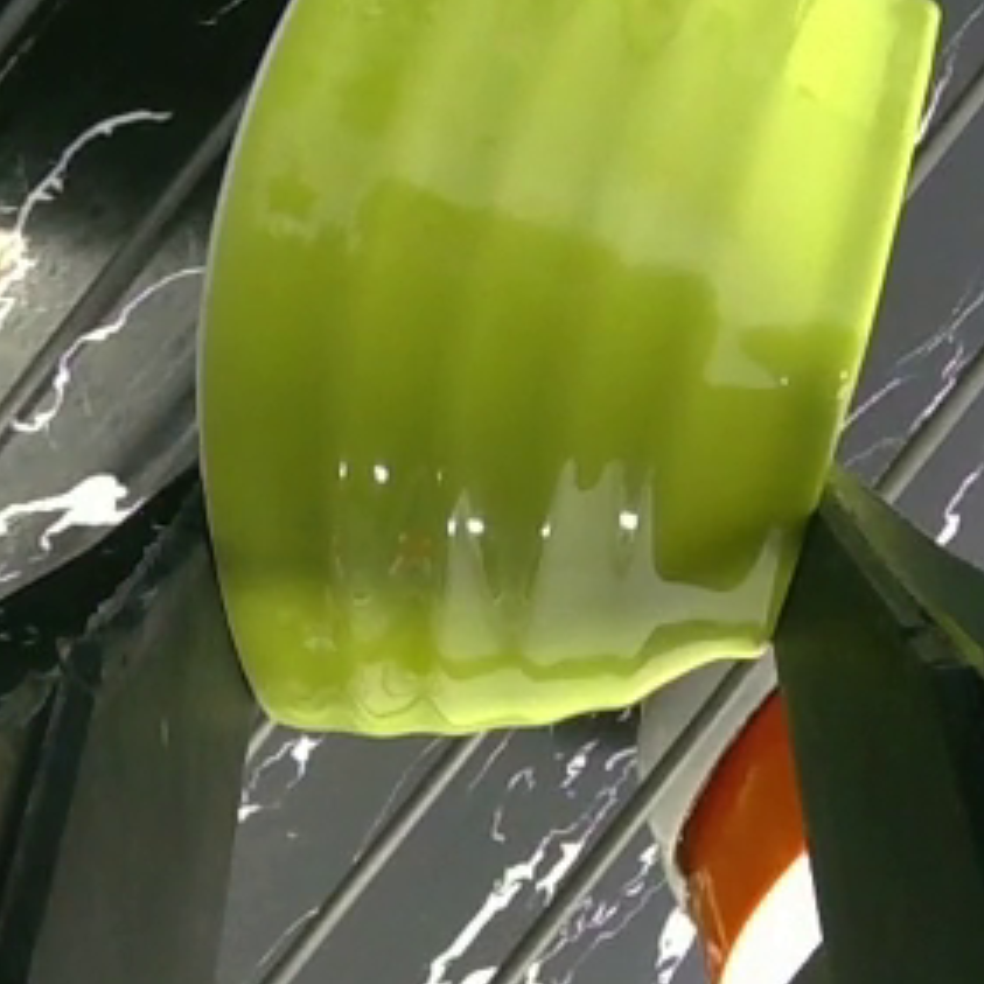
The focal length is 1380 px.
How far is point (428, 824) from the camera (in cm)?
30.9
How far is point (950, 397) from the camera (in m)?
0.359
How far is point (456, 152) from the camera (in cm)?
10.1
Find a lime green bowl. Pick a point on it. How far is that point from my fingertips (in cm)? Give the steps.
Where the fingertips would meet: at (519, 470), depth ≈ 14.9 cm
Lime green bowl: at (558, 239), depth ≈ 10.3 cm
Forward = object depth - fingertip depth = 10.3 - 14.9 = -4.6 cm
Right of the fingertips ≈ 0.3 cm
Down from the fingertips ≈ -2.3 cm
Distance = sqrt(forward^2 + right^2 + down^2) = sqrt((-4.6)^2 + 0.3^2 + (-2.3)^2) = 5.2 cm
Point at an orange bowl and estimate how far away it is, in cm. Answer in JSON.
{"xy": [751, 856], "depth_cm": 27.3}
